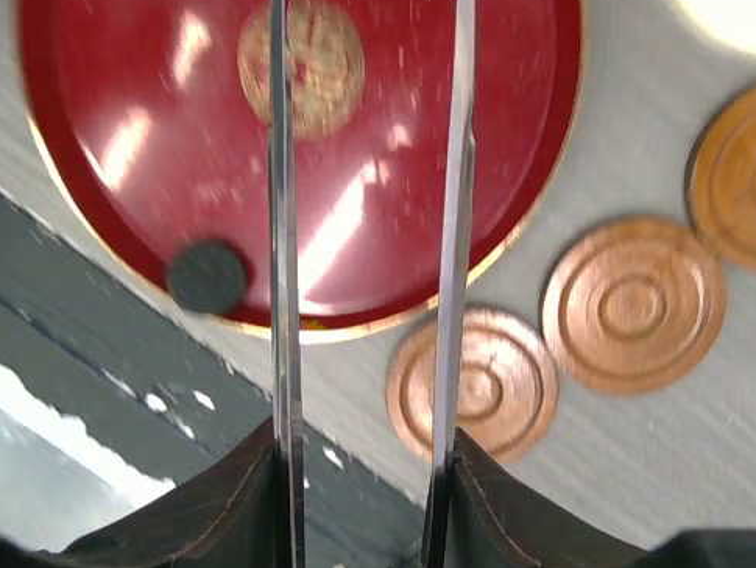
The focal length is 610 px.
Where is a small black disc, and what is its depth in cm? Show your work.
Location: (208, 276)
Edge pixels: (166, 277), (247, 277)
Span in the image = 247 - 166 = 81 px
Physical span ≈ 4.6 cm
Depth = focal length * physical span / span in the image = 610 * 4.6 / 81 = 34.6 cm
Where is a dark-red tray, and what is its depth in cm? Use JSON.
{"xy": [108, 177], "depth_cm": 35.9}
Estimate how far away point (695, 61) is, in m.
0.331
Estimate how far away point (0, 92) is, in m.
0.353
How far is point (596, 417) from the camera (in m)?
0.399
